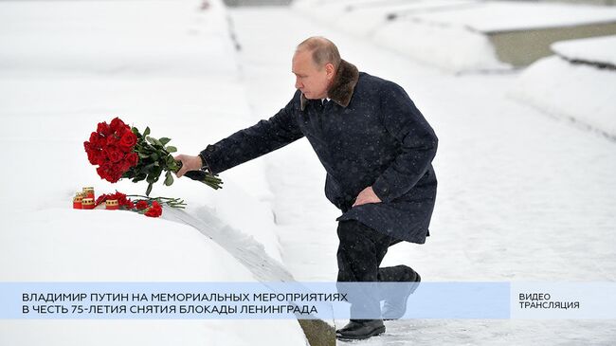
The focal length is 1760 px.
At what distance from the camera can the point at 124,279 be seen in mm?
5147

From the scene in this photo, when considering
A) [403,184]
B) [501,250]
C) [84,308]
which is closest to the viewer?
[84,308]

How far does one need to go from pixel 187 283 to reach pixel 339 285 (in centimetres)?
168

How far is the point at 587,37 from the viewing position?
84.8ft

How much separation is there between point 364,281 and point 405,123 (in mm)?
715

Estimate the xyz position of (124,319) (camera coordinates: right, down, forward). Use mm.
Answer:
(-514, 412, 4930)

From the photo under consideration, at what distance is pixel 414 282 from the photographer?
7.38 m

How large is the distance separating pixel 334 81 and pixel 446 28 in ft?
81.3

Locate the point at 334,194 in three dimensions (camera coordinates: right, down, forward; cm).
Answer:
(10, 9, 702)

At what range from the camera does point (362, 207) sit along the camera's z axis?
658 cm

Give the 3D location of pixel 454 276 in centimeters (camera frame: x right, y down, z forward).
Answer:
(73, 51, 872)

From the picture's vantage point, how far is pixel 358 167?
265 inches

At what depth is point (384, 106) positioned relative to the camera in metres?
6.49

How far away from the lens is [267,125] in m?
7.12

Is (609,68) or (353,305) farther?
(609,68)

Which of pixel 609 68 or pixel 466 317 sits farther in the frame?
pixel 609 68

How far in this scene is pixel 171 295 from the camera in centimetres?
520

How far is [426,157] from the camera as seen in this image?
635cm

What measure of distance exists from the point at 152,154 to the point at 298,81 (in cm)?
67

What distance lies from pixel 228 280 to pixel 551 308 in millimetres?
2563

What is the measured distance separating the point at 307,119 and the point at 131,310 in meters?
1.93

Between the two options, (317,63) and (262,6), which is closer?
(317,63)

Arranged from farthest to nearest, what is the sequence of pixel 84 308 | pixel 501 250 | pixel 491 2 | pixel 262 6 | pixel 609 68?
pixel 262 6 > pixel 491 2 > pixel 609 68 > pixel 501 250 > pixel 84 308
